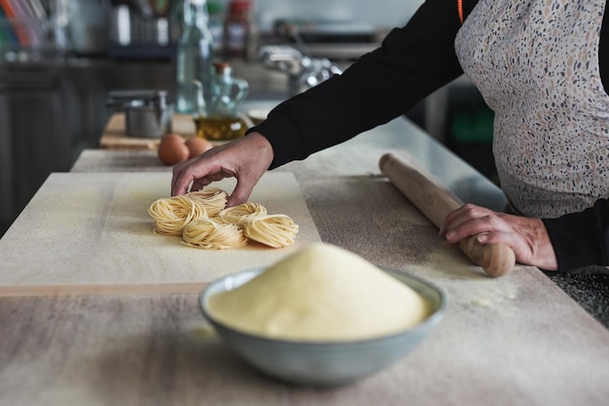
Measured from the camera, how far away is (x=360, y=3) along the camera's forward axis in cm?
479

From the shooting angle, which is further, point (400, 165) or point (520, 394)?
point (400, 165)

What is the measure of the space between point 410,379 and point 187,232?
505mm

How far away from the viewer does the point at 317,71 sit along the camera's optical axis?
8.32 feet

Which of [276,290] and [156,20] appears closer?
[276,290]

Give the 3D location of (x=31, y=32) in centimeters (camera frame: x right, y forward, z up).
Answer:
(-137, 405, 86)

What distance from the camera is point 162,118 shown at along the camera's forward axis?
7.07 ft

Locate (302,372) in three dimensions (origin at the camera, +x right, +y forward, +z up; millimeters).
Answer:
(-2, 755, -160)

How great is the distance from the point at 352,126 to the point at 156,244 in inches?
22.2

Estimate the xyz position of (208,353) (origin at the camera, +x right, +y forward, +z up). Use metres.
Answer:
(-0.10, 0.88, -0.16)

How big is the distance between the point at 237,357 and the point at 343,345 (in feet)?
0.60

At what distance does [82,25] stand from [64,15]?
193 mm

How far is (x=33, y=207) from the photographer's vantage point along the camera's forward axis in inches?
55.6

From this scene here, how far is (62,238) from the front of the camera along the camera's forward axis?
1.24 m

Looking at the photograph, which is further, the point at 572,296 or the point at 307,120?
the point at 307,120

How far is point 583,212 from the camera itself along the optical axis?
119cm

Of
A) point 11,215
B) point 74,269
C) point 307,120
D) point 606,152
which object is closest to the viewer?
point 74,269

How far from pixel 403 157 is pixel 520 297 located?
89 cm

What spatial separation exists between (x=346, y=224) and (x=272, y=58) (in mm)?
1242

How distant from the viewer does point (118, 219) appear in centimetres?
135

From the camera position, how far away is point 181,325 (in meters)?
0.95

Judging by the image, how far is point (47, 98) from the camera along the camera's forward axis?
3.95m

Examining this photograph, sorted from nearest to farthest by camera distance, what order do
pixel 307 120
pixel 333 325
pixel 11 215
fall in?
pixel 333 325, pixel 307 120, pixel 11 215
